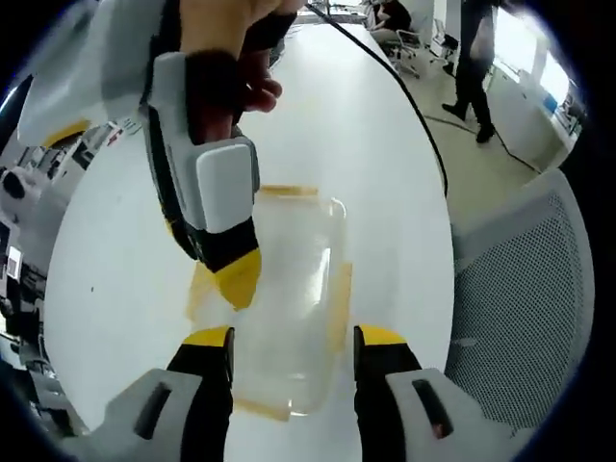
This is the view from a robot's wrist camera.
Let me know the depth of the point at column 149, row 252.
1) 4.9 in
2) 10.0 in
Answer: 2
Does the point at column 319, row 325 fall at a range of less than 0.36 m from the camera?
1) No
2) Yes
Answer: 2
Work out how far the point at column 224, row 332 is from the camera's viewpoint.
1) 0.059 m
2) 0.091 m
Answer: 2
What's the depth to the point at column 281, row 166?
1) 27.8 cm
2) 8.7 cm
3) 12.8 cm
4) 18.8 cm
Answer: 1
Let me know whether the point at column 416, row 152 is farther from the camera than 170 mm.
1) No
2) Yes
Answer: 2
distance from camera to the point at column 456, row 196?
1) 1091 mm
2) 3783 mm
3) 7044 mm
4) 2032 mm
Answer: 1
